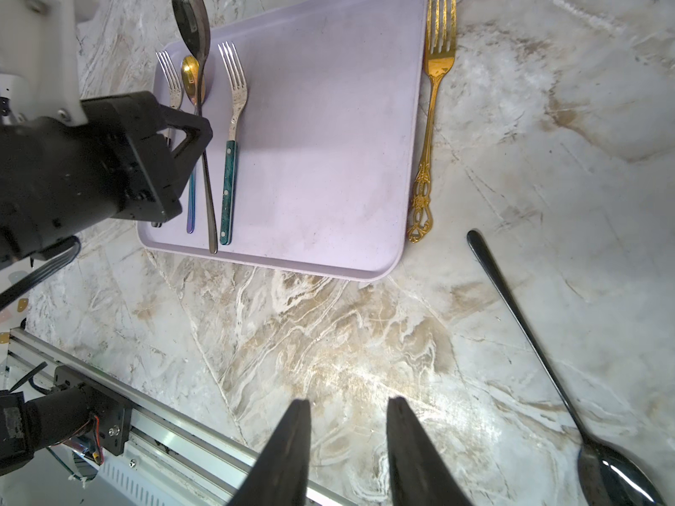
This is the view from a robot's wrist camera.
TCP to the teal handle at (230, 169), side/vertical/depth components?
=> Left 5.6 inches, up 0.8 inches and forward 10.8 inches
Aligning with the gold fork at (441, 44). Lateral correction? Vertical correction?
=> Right 3.1 inches and up 5.0 inches
How far would my fingertips travel in a straight line to get to the black spoon at (615, 483)?
=> 7.7 inches
